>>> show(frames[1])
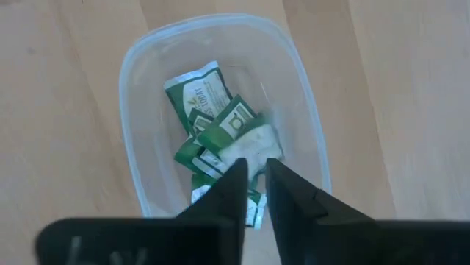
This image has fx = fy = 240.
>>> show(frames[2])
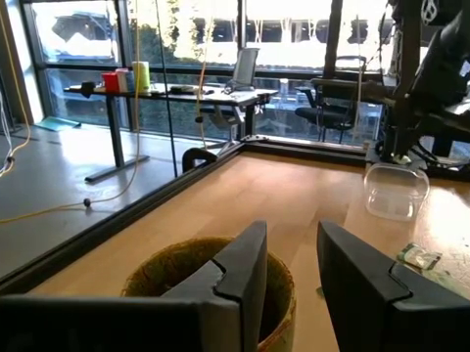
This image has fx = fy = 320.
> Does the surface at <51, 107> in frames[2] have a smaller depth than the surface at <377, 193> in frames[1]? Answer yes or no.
No
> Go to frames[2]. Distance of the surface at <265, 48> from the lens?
Roughly 2478 millimeters
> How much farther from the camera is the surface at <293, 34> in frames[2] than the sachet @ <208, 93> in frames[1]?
2209 millimeters
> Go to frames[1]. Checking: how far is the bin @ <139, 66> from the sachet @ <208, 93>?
Roughly 49 millimeters
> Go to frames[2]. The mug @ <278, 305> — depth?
Roughly 192 millimeters
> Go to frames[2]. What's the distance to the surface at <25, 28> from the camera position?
Roughly 3488 millimeters
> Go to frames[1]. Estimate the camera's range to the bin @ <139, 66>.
Roughly 155 millimeters
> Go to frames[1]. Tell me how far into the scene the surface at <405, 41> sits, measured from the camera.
Roughly 177 millimeters
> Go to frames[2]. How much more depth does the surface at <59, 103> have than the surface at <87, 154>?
Roughly 724 millimeters
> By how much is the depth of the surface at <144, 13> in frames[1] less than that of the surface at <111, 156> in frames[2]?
2800 millimeters
